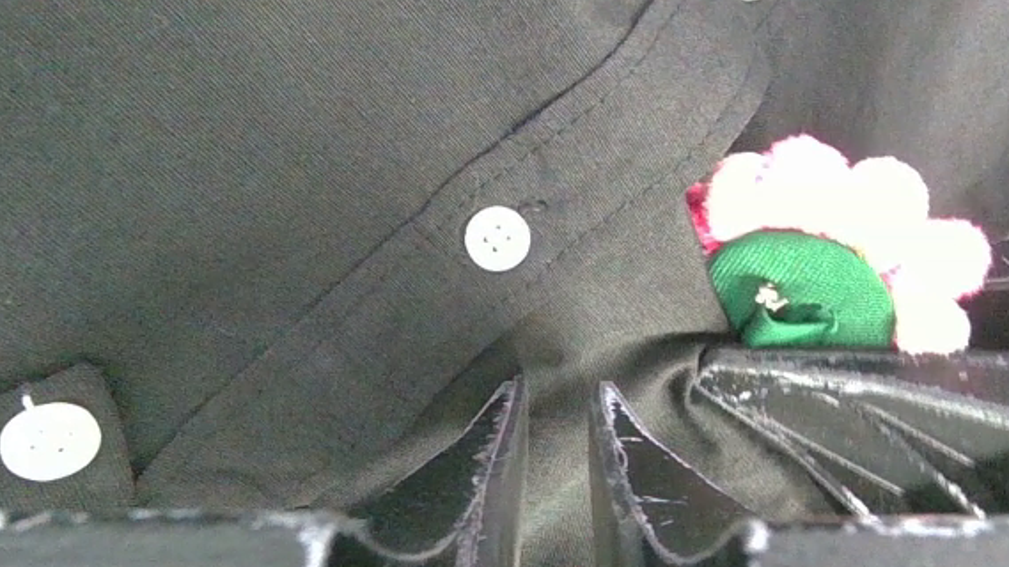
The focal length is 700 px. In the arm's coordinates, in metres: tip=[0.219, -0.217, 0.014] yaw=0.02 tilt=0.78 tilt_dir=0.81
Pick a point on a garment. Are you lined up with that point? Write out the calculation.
Garment: at (266, 93)
Where the gripper would land if it went straight down: (553, 397)
Offset right in the image: about -0.049 m
Offset up in the image: about 0.065 m
Image right, in the arm's axes = (cos(yaw), sin(yaw)) = (cos(0.02), sin(0.02)) = (1.000, 0.020)
Image up, in the arm's axes = (-sin(yaw), cos(yaw)) = (-0.020, 1.000)
Move = offset right * image right + offset up * image up = -0.049 * (1.000, 0.020) + 0.065 * (-0.020, 1.000) = (-0.050, 0.064) m
Target = tip + move = (0.219, -0.217) + (-0.050, 0.064) = (0.169, -0.153) m
Length of the move = sqrt((-0.050)^2 + 0.064^2) = 0.081 m
Lined up (within 0.02 m)? 0.081 >= 0.02, so no
